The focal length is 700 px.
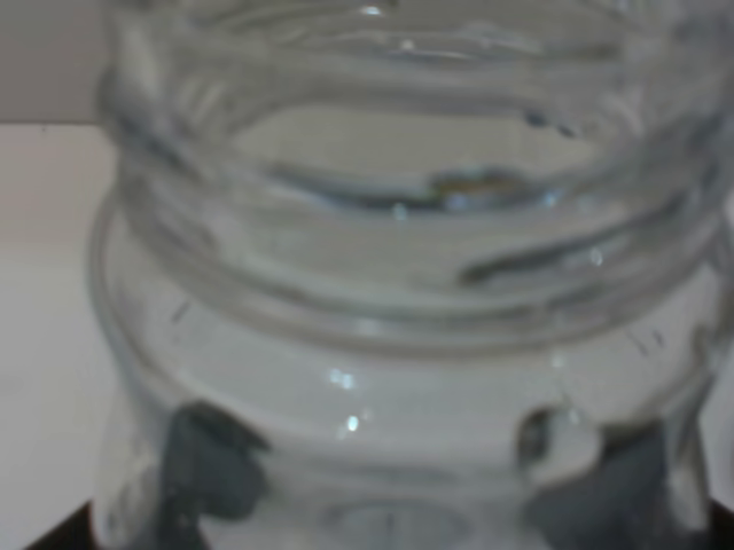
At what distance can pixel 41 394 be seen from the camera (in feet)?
0.845

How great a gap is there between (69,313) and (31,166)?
117 millimetres

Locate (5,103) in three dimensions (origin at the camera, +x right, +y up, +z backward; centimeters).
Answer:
(-19.9, 9.4, -38.5)

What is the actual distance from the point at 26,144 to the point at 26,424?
18.6 cm

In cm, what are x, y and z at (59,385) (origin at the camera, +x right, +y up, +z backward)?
(-11.4, -4.0, -25.9)

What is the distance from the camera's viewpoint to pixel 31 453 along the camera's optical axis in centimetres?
24.1

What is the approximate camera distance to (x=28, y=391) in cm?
26.0

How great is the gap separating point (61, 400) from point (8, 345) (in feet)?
0.141

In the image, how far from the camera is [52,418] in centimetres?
24.9

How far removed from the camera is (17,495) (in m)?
0.229

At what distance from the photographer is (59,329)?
10.94 inches

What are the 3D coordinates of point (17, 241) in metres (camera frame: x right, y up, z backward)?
(-0.160, 0.016, -0.320)

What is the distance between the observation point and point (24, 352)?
274mm

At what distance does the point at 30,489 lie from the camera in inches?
9.07

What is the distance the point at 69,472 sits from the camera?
0.232m
